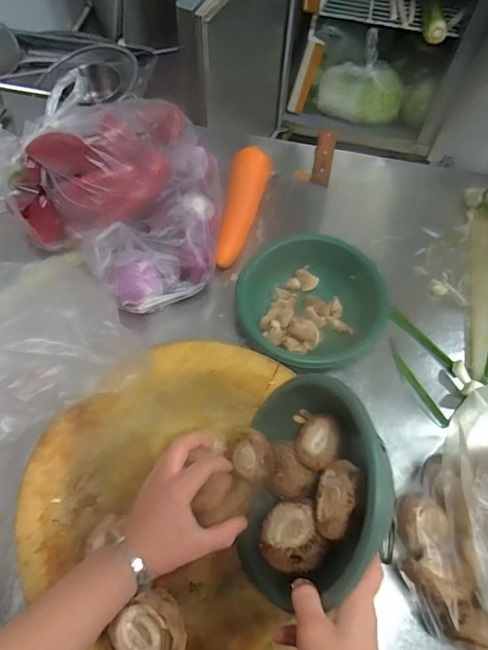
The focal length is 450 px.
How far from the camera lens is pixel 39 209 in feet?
2.196

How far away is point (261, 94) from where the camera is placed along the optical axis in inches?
80.96

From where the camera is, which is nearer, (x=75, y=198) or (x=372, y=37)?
(x=75, y=198)

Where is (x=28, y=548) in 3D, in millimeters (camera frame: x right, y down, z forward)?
(-222, 230, 466)

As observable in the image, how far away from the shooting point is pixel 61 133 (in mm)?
570

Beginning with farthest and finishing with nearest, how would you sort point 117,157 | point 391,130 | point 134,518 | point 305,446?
point 391,130
point 117,157
point 305,446
point 134,518

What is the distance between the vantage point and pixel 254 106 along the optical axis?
209.4 cm

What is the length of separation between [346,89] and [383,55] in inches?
11.21

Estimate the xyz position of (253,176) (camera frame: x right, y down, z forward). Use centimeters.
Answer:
(1.5, -23.3, 71.2)

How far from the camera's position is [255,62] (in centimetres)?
196.9

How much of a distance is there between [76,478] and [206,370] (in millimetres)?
190

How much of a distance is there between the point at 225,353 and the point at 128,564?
0.268m

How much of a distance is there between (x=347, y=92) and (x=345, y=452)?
5.134ft

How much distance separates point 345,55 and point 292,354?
1.588 m

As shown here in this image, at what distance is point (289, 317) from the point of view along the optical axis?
639 millimetres

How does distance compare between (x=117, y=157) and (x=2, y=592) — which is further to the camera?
(x=117, y=157)

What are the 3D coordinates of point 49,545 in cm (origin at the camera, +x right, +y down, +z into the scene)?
(-20.3, 22.9, 47.3)

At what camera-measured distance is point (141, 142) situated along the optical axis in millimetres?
603

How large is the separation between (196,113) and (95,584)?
96.4cm

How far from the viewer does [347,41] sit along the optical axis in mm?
1701

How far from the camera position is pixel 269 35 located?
1.898m

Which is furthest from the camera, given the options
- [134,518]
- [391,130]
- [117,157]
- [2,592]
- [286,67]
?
[391,130]

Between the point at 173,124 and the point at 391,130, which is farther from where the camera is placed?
the point at 391,130
